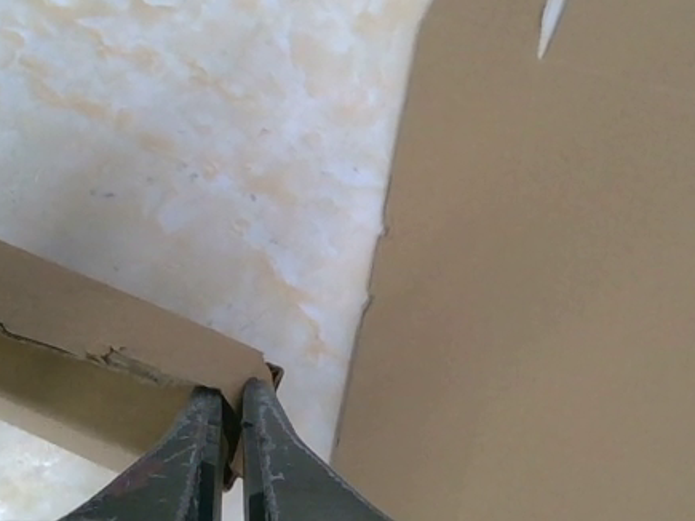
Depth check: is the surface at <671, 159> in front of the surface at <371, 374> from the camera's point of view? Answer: no
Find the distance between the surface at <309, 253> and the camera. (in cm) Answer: approximately 31.3 centimetres
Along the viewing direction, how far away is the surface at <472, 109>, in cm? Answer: approximately 34.0 centimetres
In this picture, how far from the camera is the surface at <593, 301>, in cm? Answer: approximately 33.3 centimetres
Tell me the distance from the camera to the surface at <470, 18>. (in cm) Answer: approximately 34.9 centimetres
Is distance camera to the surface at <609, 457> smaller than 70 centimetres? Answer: yes
